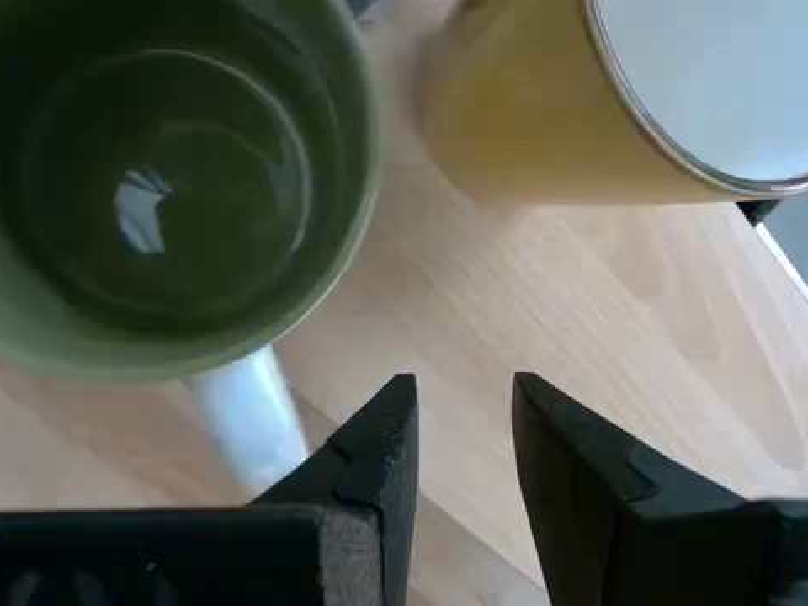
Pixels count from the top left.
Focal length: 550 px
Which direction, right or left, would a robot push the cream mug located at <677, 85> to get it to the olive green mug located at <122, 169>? left
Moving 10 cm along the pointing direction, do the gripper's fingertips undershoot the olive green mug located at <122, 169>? No
